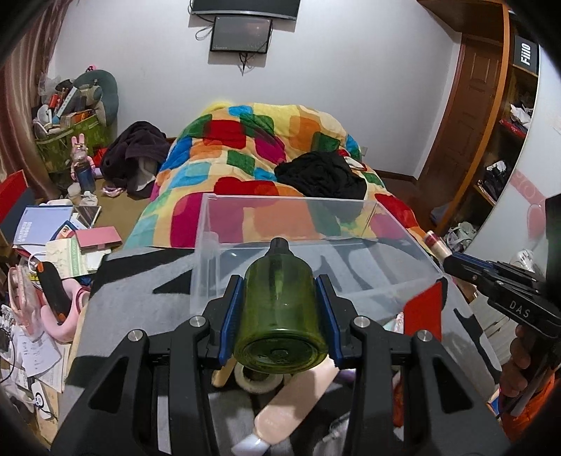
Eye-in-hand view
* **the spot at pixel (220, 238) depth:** 11 inches.
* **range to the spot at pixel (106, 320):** 6 inches.
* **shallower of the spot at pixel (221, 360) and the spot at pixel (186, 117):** The spot at pixel (221, 360).
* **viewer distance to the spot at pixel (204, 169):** 23 inches.
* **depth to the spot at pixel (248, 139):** 29 inches.
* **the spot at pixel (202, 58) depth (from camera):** 44 inches.
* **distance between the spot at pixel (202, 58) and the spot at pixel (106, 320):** 65 inches.
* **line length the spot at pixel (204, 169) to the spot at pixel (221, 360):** 23 inches.
